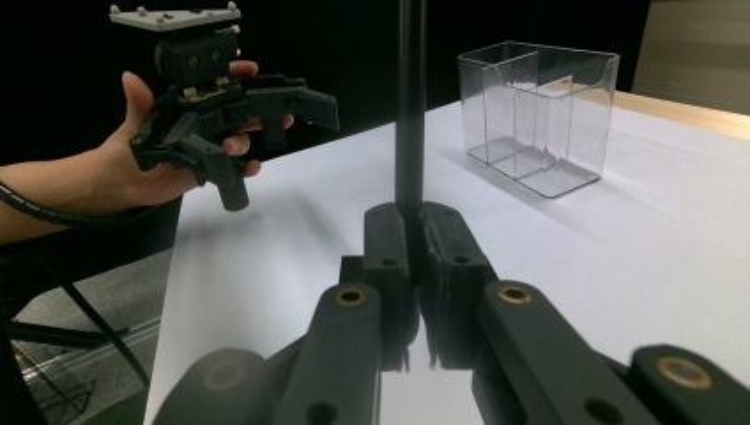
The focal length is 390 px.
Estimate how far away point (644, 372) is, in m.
0.050
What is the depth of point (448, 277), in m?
0.071
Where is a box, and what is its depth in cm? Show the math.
Pixel: (503, 75)
Edges: (463, 111), (607, 128)
Apparent size = sqrt((607 - 463)**2 + (128 - 111)**2) = 145 px
True size ~ 12.4 cm
Depth = focal length * true size / apparent size = 390 * 12.4 / 145 = 33.4 cm
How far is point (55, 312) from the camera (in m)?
1.539
